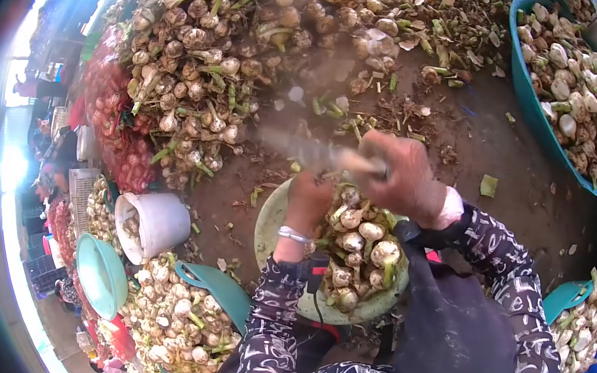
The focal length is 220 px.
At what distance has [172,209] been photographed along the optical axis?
0.698 m

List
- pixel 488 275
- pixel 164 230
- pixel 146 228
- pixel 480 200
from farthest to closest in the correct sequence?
1. pixel 164 230
2. pixel 146 228
3. pixel 480 200
4. pixel 488 275

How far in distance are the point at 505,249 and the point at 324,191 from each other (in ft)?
0.936

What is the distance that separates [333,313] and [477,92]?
660 mm

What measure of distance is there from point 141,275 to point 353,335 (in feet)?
2.313

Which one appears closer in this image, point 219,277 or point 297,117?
point 297,117

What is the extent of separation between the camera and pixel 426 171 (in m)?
0.215

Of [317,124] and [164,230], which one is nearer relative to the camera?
[317,124]

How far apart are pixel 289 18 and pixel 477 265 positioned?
23.20 inches

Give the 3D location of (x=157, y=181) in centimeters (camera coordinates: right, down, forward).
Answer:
(-60.0, -2.5, 80.4)

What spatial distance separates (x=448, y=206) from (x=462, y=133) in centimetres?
33.4

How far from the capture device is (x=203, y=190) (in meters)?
0.726

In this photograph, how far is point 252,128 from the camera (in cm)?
62.9

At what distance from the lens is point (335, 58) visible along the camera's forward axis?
1.627 ft

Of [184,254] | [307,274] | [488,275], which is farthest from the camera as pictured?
[184,254]

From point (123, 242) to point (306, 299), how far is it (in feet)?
2.318

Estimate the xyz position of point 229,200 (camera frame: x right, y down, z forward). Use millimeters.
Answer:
(-219, 43, 681)

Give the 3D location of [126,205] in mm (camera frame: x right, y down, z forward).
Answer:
(-635, 62, 632)

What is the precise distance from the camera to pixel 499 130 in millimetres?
366

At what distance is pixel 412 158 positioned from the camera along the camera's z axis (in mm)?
198

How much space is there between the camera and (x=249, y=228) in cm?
65.7

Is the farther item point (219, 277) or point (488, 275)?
point (219, 277)

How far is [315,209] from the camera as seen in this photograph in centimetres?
33.3
